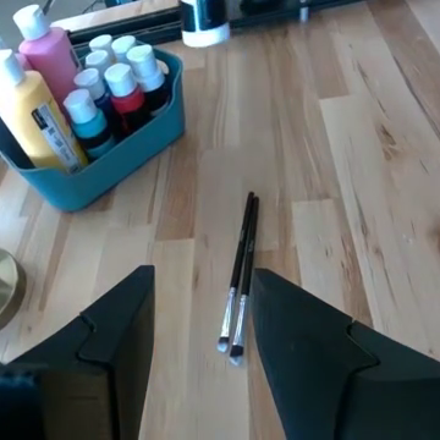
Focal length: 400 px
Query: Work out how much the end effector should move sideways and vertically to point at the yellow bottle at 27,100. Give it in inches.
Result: 5.1 inches left, 1.5 inches up.
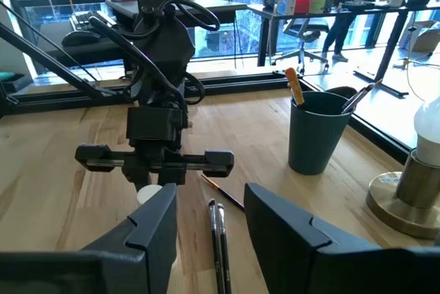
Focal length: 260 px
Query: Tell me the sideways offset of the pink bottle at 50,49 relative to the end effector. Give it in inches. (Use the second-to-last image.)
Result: 4.9 inches left.
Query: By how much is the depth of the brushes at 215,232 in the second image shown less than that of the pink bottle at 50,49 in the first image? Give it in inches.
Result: 2.5 inches.
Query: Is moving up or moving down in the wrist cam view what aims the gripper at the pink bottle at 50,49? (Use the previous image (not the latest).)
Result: Up.
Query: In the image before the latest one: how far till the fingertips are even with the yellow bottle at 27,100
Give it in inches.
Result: 9.9 inches.
